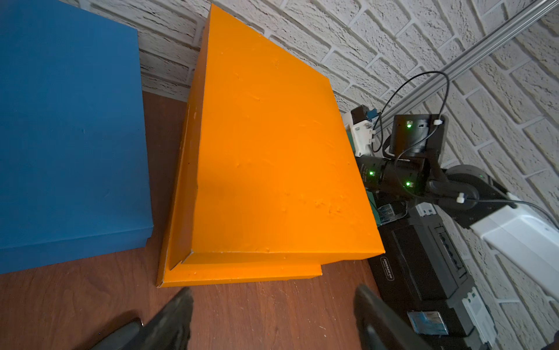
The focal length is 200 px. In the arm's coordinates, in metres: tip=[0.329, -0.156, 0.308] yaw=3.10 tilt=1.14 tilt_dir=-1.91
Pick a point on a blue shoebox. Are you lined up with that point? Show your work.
Blue shoebox: pixel (76, 203)
Going straight down, the gripper lands at: (228, 298)
Offset right in the picture ≈ -0.138 m
Offset up in the picture ≈ 0.084 m
Picture right, in the arm's axes = (cos(yaw), sin(yaw)) = (cos(3.10), sin(3.10)) = (-0.999, 0.042)
Picture up, in the arm's axes = (-sin(yaw), cos(yaw)) = (-0.042, -0.999)
Move = offset right × picture right + offset up × picture up = -0.138 × (-0.999, 0.042) + 0.084 × (-0.042, -0.999) = (0.134, -0.090) m
Target = tip + move = (0.329, -0.156) + (0.134, -0.090) = (0.463, -0.246) m
Length of the move = √(0.134² + (-0.090)²) = 0.161 m
Lined up (within 0.02 m)? 0.161 ≥ 0.02, so no
